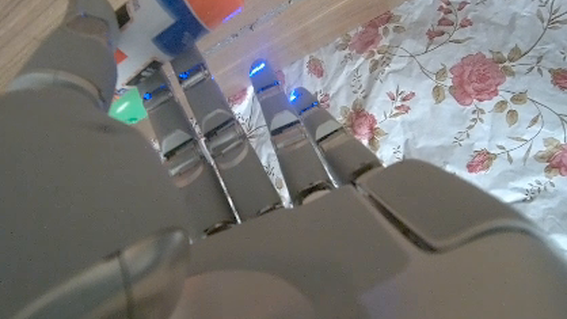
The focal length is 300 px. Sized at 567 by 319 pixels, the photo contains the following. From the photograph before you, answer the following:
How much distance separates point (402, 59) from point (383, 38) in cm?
5.2

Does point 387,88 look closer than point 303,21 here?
No

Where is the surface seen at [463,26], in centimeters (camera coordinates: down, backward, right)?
(-21.7, -54.6, 31.4)

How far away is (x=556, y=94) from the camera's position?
0.502 metres

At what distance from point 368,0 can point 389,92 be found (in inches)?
6.35

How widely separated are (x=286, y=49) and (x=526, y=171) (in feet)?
1.422

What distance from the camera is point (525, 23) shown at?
1.726 feet

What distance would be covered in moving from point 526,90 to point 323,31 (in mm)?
334

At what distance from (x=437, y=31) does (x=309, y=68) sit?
236mm

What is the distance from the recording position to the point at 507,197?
53.8 centimetres

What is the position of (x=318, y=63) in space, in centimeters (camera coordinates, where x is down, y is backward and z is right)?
(-18.5, -62.4, 6.9)

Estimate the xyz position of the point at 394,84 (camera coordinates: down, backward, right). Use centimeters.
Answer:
(-12.9, -57.2, 20.2)

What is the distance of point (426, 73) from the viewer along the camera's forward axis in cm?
55.4

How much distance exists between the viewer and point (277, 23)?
421mm

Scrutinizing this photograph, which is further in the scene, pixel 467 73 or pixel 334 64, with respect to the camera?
pixel 334 64

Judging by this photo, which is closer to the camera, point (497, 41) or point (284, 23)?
point (284, 23)

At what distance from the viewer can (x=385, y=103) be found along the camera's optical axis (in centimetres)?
57.8

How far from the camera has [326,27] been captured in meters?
0.525

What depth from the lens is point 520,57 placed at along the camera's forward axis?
1.700 ft

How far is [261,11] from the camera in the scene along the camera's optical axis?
36.4 cm

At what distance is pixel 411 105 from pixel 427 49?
0.095 meters
